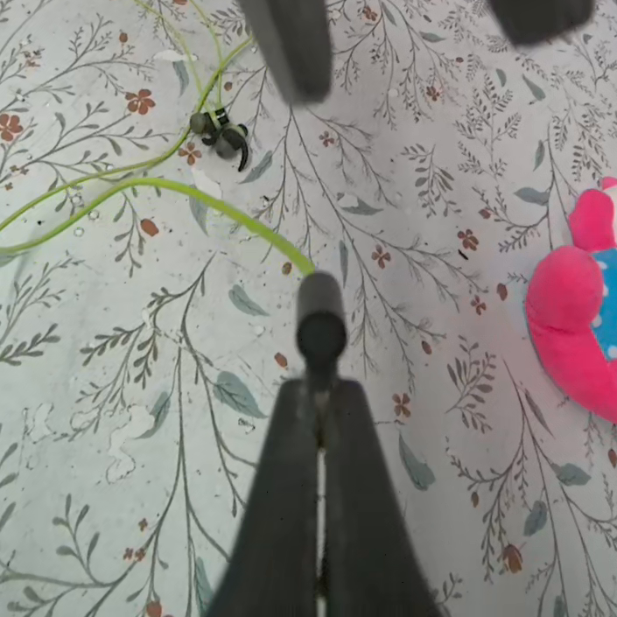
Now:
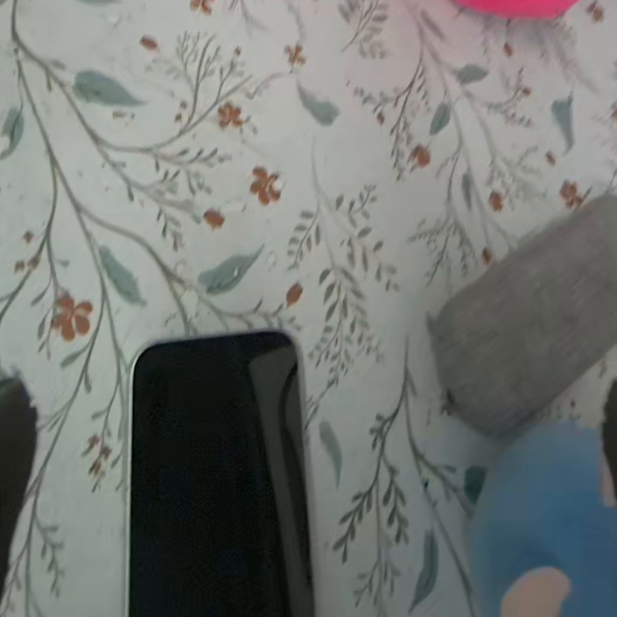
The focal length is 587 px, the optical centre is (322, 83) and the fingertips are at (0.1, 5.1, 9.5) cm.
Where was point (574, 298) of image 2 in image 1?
out of view
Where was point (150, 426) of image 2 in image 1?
out of view
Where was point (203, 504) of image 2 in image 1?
out of view
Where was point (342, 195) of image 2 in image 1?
[427, 579]
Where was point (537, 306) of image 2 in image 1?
out of view
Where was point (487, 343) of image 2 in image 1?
out of view
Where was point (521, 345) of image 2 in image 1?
out of view
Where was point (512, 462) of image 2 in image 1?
out of view
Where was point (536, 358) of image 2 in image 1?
out of view
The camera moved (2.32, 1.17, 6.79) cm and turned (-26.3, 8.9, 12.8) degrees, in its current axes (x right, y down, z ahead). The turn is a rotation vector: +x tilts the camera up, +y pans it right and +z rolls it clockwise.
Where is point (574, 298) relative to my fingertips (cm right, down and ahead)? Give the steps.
Same point in image 1: out of view, so can't triangulate
Depth by eye ≈ 30.4 cm
Right of the camera ≈ 13.1 cm
Down from the camera ≈ 10.4 cm
Offset = (right, down, depth) − fingertips = (13.1, 10.4, 30.4) − (0.1, 5.1, 9.5) = (13.0, 5.3, 20.9) cm
If I closed now, would that point be between the fingertips? no
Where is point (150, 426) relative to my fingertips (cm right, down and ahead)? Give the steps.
Same point in image 1: out of view, so can't triangulate
Depth by eye ≈ 22.9 cm
Right of the camera ≈ -6.8 cm
Down from the camera ≈ 12.5 cm
Offset = (right, down, depth) − fingertips = (-6.8, 12.5, 22.9) − (0.1, 5.1, 9.5) = (-6.9, 7.4, 13.4) cm
If I closed now, would that point be between the fingertips? no
